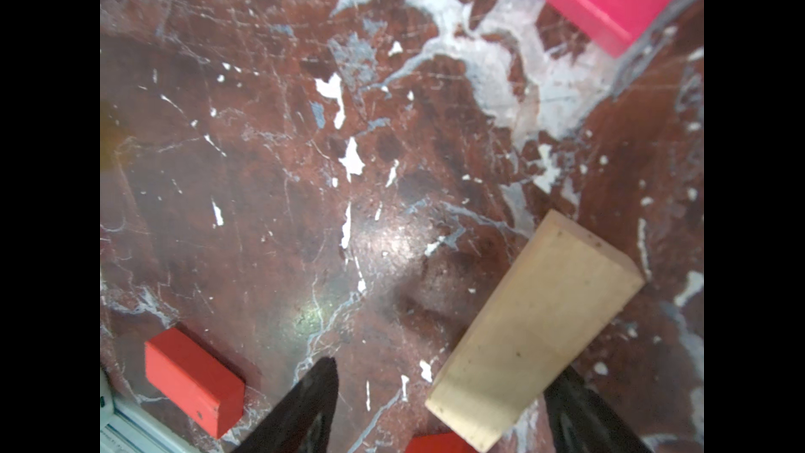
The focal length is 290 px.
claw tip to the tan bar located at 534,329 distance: 1.5 in
